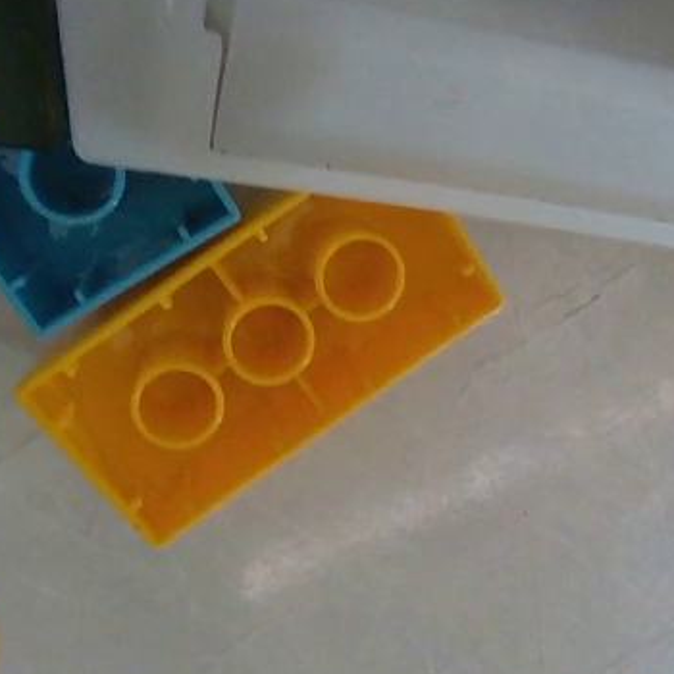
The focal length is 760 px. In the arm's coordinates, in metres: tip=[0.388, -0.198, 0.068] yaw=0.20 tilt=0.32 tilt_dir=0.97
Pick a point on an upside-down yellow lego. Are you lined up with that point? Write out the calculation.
Upside-down yellow lego: at (264, 355)
Spot straight below the gripper: (308, 461)
Error right in the picture: about -0.009 m
Error up in the picture: about 0.026 m
Picture right, in the arm's axes = (cos(yaw), sin(yaw)) = (cos(0.20), sin(0.20)) = (0.980, 0.199)
Picture up, in the arm's axes = (-sin(yaw), cos(yaw)) = (-0.199, 0.980)
Move = error right * picture right + error up * picture up = -0.009 * (0.980, 0.199) + 0.026 * (-0.199, 0.980) = (-0.014, 0.024) m
Goal = tip + move = (0.388, -0.198) + (-0.014, 0.024) = (0.374, -0.174) m
Length of the move = sqrt((-0.014)^2 + 0.024^2) = 0.028 m
Lined up (within 0.02 m)? 0.028 >= 0.02, so no
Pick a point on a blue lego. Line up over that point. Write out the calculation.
Blue lego: at (68, 230)
Spot straight below the gripper: (308, 461)
Error right in the picture: about -0.035 m
Error up in the picture: about 0.046 m
Picture right, in the arm's axes = (cos(yaw), sin(yaw)) = (cos(0.20), sin(0.20)) = (0.980, 0.199)
Picture up, in the arm's axes = (-sin(yaw), cos(yaw)) = (-0.199, 0.980)
Move = error right * picture right + error up * picture up = -0.035 * (0.980, 0.199) + 0.046 * (-0.199, 0.980) = (-0.043, 0.038) m
Goal = tip + move = (0.388, -0.198) + (-0.043, 0.038) = (0.345, -0.160) m
Length of the move = sqrt((-0.043)^2 + 0.038^2) = 0.057 m
Lined up before the move (within 0.02 m)? 0.057 >= 0.02, so no
